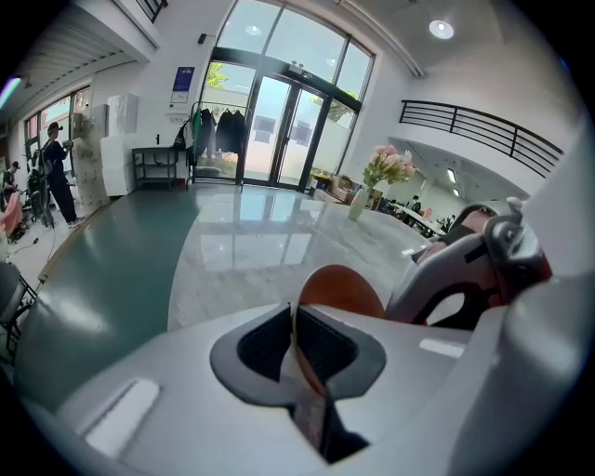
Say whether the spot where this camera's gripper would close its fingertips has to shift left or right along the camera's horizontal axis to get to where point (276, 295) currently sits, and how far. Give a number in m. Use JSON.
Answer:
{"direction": "left", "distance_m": 0.030}

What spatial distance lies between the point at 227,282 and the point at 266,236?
137mm

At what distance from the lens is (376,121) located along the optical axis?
9.120 ft

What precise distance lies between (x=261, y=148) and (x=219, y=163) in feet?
3.05

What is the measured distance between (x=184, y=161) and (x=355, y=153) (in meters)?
3.84

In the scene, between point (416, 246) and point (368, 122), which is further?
point (368, 122)

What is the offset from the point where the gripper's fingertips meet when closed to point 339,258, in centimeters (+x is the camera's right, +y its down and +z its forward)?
(9.3, -0.1, 18.2)

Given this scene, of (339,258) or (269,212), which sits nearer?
(339,258)

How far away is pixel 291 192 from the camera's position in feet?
10.78

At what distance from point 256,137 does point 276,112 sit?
0.66 meters

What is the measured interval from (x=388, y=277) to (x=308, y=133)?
348.9 cm

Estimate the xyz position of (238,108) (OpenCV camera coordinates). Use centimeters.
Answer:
(-99.7, -232.2, 196.6)

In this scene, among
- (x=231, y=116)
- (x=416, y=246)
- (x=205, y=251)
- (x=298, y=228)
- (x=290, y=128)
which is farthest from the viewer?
(x=290, y=128)

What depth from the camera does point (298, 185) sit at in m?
3.51

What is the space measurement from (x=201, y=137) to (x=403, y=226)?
2795 mm

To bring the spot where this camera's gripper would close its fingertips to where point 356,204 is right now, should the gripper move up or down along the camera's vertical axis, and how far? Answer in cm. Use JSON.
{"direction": "up", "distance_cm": 17.6}

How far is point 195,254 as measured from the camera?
0.654 feet

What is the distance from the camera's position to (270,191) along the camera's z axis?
2920mm

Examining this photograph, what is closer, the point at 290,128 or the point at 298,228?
the point at 298,228

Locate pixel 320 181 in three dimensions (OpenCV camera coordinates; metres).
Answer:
(0.687, -1.337, 3.389)

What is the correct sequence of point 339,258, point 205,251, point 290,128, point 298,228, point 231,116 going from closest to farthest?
point 205,251, point 339,258, point 298,228, point 231,116, point 290,128

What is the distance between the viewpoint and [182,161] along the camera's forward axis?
1931mm

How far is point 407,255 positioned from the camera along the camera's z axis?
0.40 meters

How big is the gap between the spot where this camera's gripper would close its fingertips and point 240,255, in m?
0.15

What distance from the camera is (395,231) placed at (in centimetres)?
59.0

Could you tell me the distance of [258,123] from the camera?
2339 mm

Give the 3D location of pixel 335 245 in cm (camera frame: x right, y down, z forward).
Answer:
(10.3, 2.7, 33.5)
